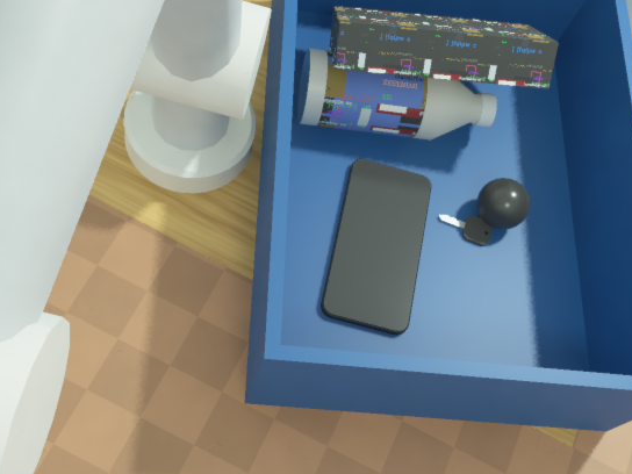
1. What's the distance from my viewpoint to the key located at [471, 229]? No need to be exact. Don't use digits.
Seventy-four centimetres.
2. If I'm looking through this camera, how far away is the phone located at [378, 248]? No need to be exact. Don't use digits.
Seventy-one centimetres.
3. Find the distance between the surface at [529, 449] and the camera. No need to be exact. Don't use digits.
Sixty-seven centimetres.
